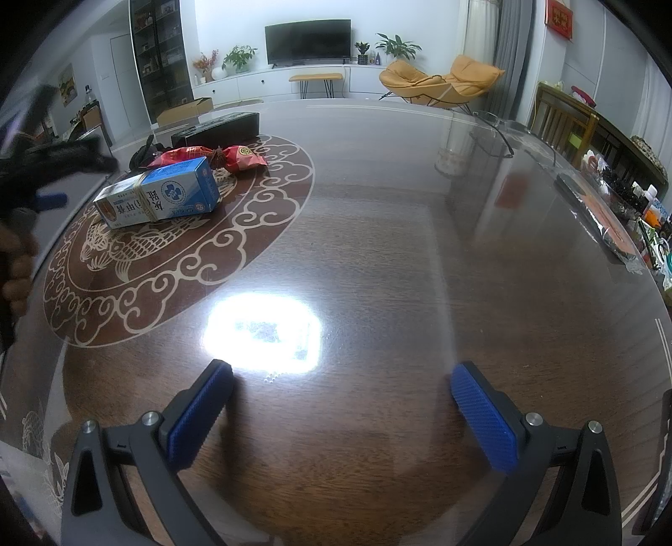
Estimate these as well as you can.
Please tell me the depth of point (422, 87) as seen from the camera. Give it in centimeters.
That's 121.6 centimeters.

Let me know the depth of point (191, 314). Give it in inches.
It's roughly 5.1 inches from the lens.

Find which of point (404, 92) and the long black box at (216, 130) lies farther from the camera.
It's point (404, 92).

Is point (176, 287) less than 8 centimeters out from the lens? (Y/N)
N.

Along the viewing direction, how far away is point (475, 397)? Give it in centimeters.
8.3 centimeters from the camera.

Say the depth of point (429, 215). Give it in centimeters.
About 18.0 centimeters from the camera.

